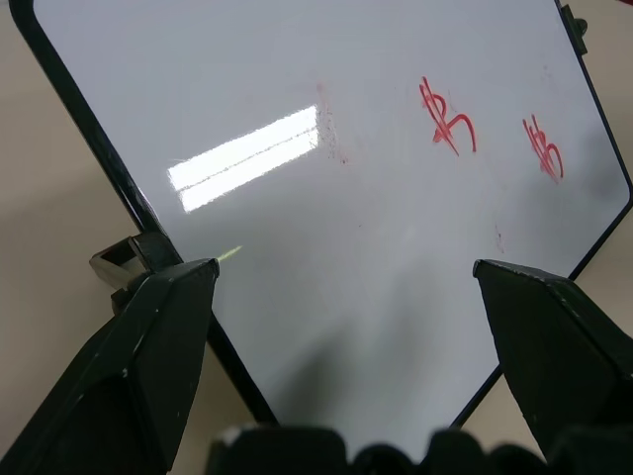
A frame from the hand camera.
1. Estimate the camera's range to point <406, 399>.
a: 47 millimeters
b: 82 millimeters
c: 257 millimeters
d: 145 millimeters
d
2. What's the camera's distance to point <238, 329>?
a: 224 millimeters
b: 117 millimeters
b
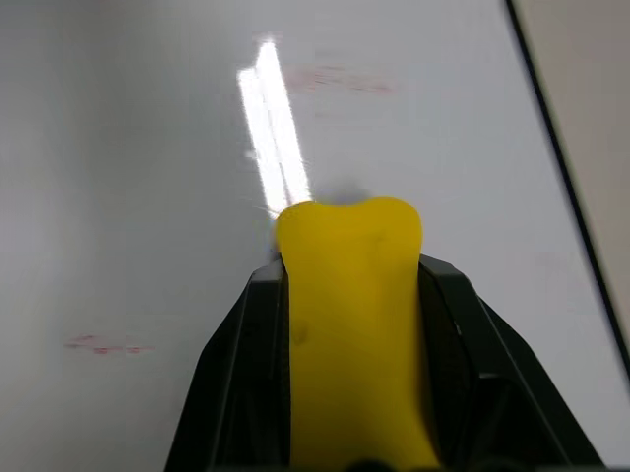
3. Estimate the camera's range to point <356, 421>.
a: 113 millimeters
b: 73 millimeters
b
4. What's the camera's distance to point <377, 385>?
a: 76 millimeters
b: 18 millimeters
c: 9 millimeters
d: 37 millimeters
a
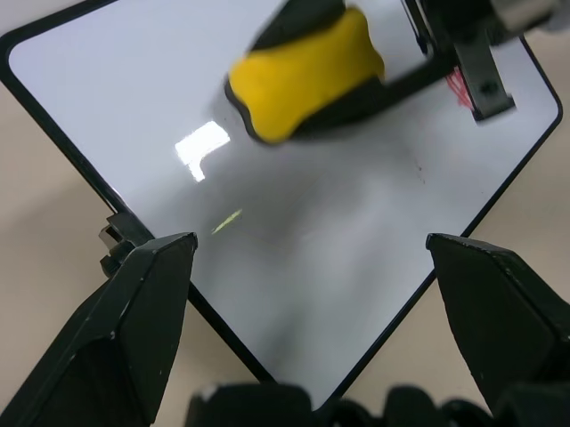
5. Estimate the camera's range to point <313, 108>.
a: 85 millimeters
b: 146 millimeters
b
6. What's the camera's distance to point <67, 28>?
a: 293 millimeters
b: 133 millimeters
b
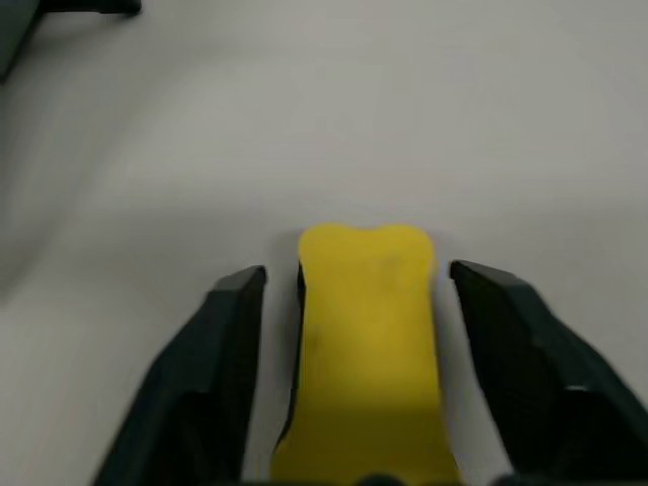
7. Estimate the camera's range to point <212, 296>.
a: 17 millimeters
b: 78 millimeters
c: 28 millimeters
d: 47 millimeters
b
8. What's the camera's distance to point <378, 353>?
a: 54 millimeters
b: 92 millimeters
b
